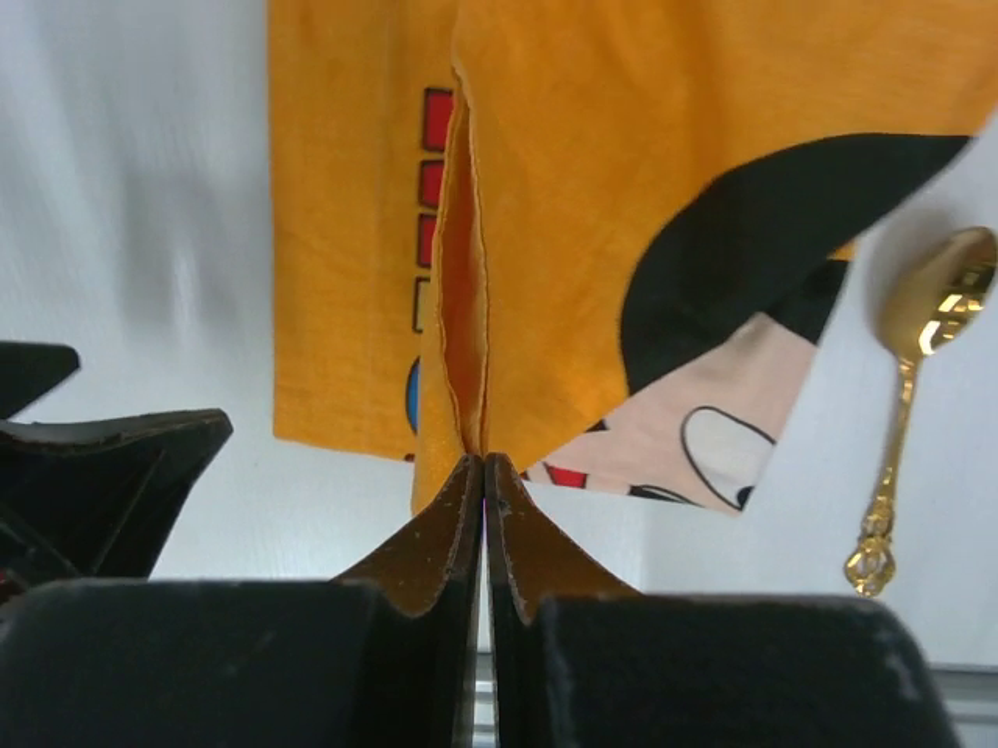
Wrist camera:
distance left right from fingers to the gold spoon in centimeters? Just the number. Positive means right.
=> 18.5
How much do the fingers need to go left or right to get in line with the cloth at column 666, row 170 in centimeters? Just the number. Use signs: + is right.
=> 7.3
Robot self-check: advance 10 cm in gripper direction; still short of the cloth at column 666, row 170?
=> Yes.
